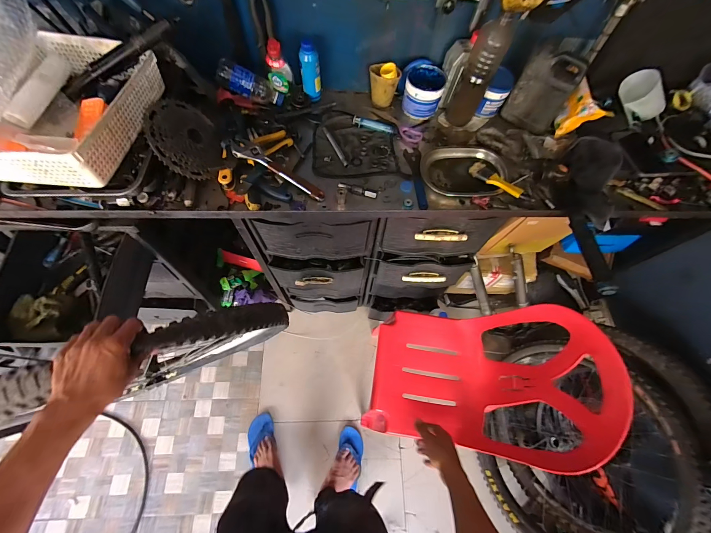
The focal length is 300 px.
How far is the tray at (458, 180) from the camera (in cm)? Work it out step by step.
Edge pixels: (420, 172), (506, 172)
Actual size ≈ 21.6 cm
Size in pixels = 506 - 420 = 86 px
Depth = focal length · actual size / size in pixels = 300 · 21.6 / 86 = 75.3 cm
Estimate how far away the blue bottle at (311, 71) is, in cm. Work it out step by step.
Edge pixels: (307, 40), (314, 102)
Actual size ≈ 16.0 cm
Size in pixels = √((314 - 307)² + (102 - 40)²) = 62 px
Depth = focal length · actual size / size in pixels = 300 · 16.0 / 62 = 77.4 cm
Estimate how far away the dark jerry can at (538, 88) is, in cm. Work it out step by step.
Edge pixels: (566, 49), (523, 129)
Actual size ≈ 23.0 cm
Size in pixels = √((566 - 523)² + (129 - 49)²) = 91 px
Depth = focal length · actual size / size in pixels = 300 · 23.0 / 91 = 75.8 cm
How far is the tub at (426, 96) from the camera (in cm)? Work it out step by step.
Edge pixels: (423, 64), (423, 121)
Actual size ≈ 15.3 cm
Size in pixels = 121 - 64 = 57 px
Depth = focal length · actual size / size in pixels = 300 · 15.3 / 57 = 80.5 cm
